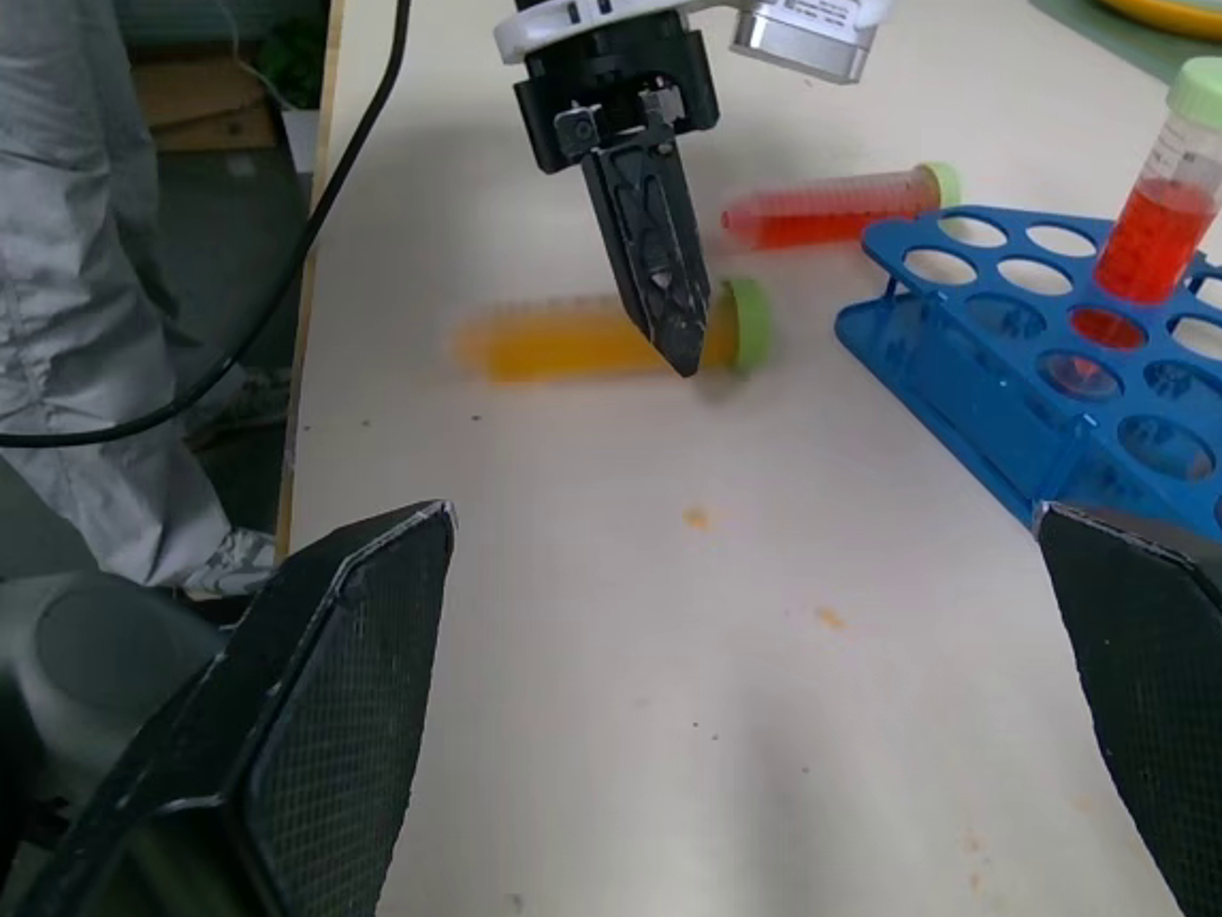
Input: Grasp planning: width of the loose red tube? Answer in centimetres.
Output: 2.7
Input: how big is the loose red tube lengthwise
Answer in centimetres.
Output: 11.1
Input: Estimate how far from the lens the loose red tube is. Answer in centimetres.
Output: 37.1
